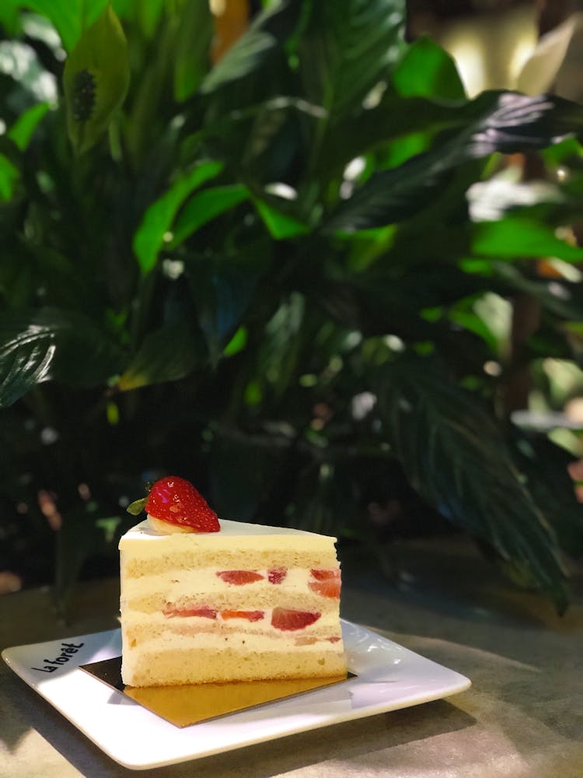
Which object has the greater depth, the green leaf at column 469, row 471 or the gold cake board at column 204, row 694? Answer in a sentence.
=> Comparing the gold cake board at column 204, row 694 and the green leaf at column 469, row 471, the more distant object is the green leaf.
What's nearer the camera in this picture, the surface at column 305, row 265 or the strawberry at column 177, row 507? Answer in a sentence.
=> Looking at the surface at column 305, row 265 and the strawberry at column 177, row 507, the camera sits closer to the strawberry at column 177, row 507.
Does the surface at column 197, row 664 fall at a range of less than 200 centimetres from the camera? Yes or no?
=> Yes.
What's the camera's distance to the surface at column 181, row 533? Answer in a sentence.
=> The distance between the camera and the surface at column 181, row 533 comes out to 64.4 centimetres.
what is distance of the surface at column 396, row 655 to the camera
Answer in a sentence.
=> The scene depth at the surface at column 396, row 655 is 66.4 centimetres.
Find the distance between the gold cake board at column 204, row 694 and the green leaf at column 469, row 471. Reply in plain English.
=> Straight-line distance, the gold cake board at column 204, row 694 to the green leaf at column 469, row 471: 21.0 centimetres.
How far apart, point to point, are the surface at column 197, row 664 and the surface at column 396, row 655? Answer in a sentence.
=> The surface at column 396, row 655 lies at a distance from the surface at column 197, row 664 of about 9.4 centimetres.
